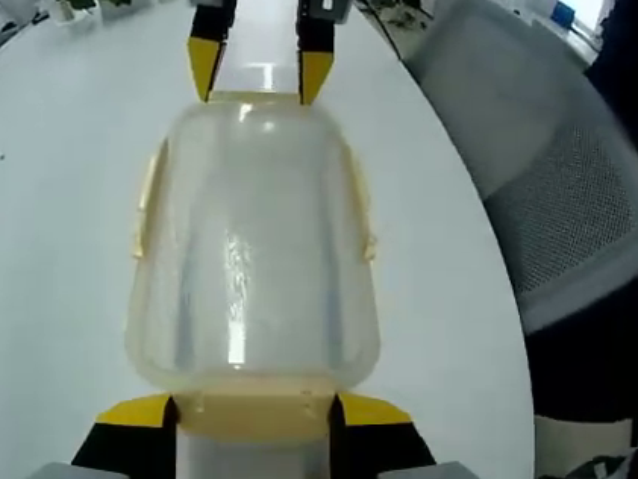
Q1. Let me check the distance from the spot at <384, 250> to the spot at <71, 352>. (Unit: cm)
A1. 25.6cm.

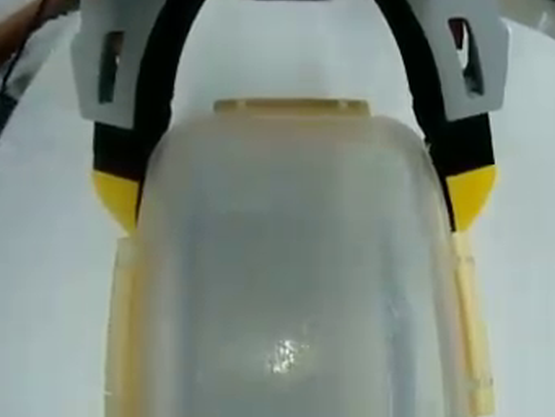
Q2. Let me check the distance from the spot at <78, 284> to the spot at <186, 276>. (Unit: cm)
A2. 11.5cm.

